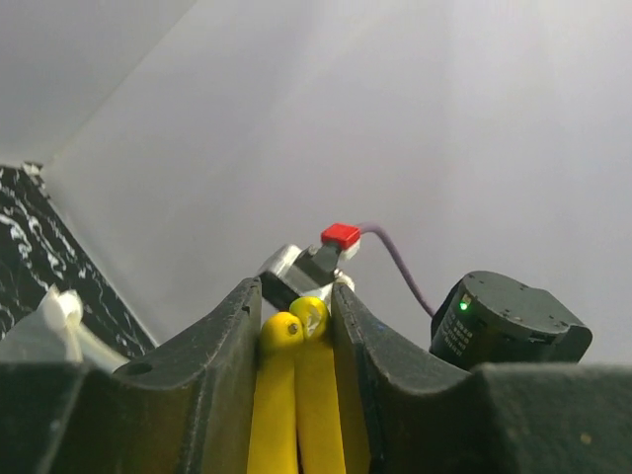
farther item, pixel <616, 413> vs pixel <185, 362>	pixel <185, 362>
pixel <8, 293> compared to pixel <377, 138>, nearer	pixel <8, 293>
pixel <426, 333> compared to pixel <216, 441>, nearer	pixel <216, 441>
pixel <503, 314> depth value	21.3 cm
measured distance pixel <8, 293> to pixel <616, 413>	64.8 cm
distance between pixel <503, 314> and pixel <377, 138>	47.2 cm
